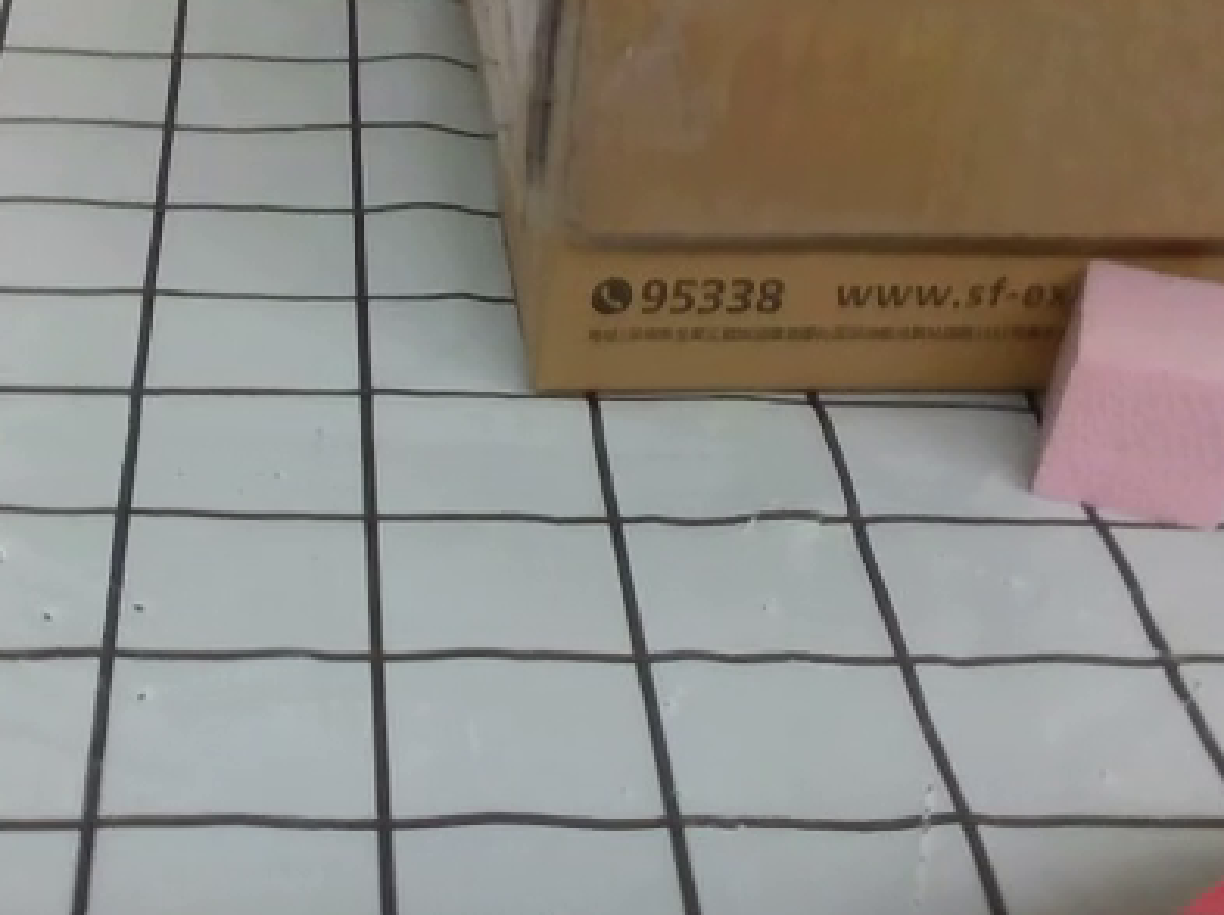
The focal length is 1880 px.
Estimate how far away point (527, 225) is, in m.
0.388
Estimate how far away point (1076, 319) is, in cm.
37.5
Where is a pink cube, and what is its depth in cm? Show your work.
Position in the image: (1163, 390)
Opposite edges: (1137, 514), (1184, 279)
Span in the image = √((1184 - 1137)² + (514 - 279)²) = 240 px
True span ≈ 4.8 cm
Distance = focal length × true span / span in the image = 1880 × 4.8 / 240 = 37.6 cm
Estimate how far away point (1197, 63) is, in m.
0.352
